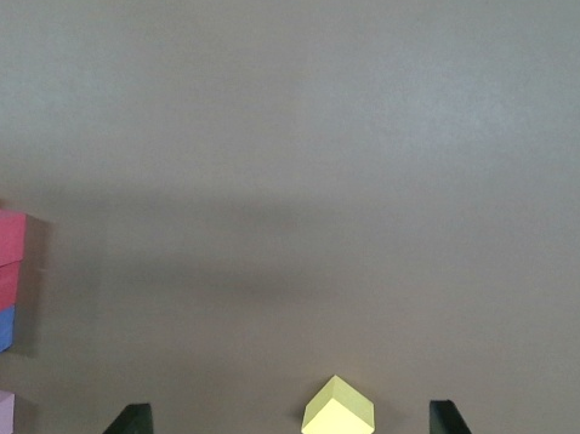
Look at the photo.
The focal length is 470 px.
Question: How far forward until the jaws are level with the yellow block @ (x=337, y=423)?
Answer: About 35.8 centimeters

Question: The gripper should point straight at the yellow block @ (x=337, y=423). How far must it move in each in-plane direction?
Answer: 3.1 centimeters right / 19.8 centimeters down

